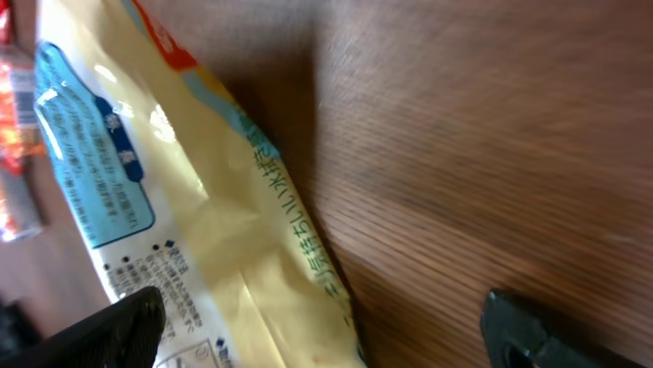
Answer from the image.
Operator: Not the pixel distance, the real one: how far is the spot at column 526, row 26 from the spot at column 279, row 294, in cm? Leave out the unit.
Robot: 11.1
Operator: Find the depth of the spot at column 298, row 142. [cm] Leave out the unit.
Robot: 12.9
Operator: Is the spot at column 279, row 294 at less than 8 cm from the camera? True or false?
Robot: false
